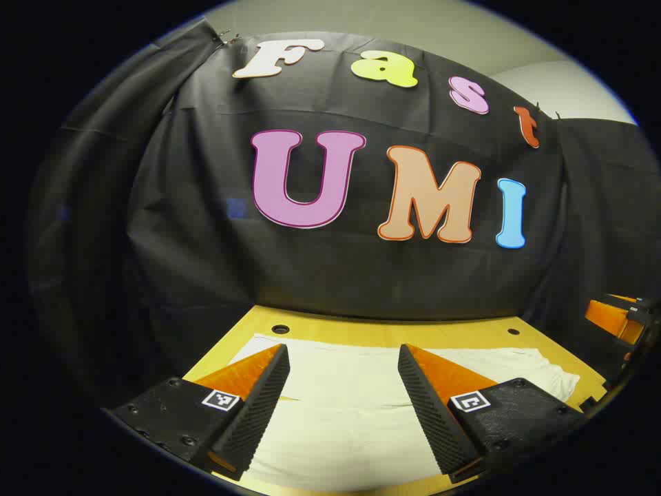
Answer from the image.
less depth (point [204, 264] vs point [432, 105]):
point [432, 105]
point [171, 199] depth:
58 cm
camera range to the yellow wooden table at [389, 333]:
57 cm
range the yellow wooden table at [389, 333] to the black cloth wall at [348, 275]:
23 cm
